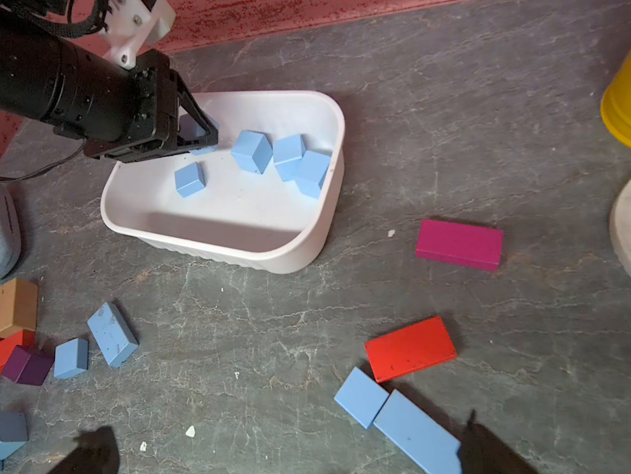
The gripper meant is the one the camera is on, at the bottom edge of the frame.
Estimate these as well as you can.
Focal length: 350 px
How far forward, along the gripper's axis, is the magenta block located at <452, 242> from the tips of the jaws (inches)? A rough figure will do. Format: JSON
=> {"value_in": 8}
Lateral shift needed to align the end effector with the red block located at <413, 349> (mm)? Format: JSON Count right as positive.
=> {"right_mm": 95}
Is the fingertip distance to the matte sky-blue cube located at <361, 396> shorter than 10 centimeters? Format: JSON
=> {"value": false}
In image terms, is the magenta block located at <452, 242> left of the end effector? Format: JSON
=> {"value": false}
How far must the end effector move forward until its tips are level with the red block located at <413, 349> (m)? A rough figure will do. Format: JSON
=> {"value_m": 0.14}
